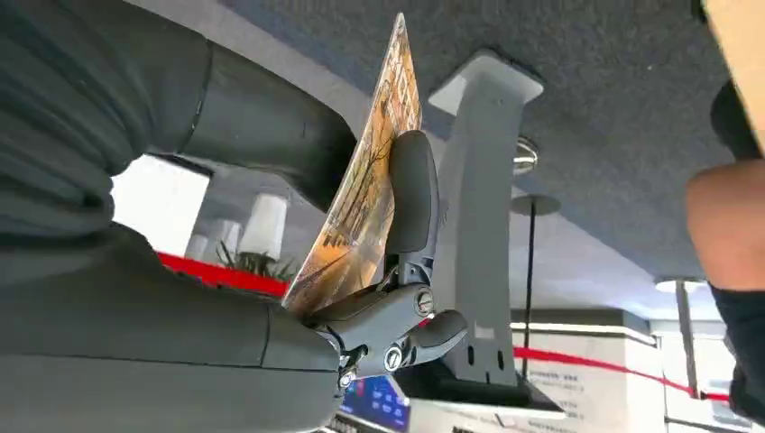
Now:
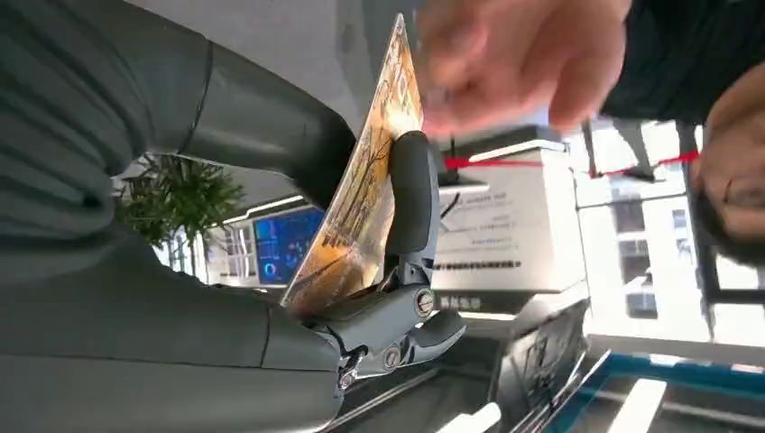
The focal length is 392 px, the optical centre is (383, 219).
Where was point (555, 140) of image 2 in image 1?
[644, 332]
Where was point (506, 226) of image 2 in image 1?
[576, 417]
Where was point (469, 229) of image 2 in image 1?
hidden
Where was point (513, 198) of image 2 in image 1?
[587, 385]
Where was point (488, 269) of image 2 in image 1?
out of view
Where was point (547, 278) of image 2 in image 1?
out of view
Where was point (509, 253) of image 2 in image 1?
out of view
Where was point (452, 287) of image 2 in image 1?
out of view
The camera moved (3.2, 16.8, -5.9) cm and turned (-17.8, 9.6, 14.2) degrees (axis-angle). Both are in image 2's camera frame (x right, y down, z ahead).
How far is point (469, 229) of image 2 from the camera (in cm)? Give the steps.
In image 1: hidden, so can't triangulate
Estimated depth ≈ 539.2 cm
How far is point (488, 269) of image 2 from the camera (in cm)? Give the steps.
In image 1: out of view, so can't triangulate
Estimated depth ≈ 521.0 cm
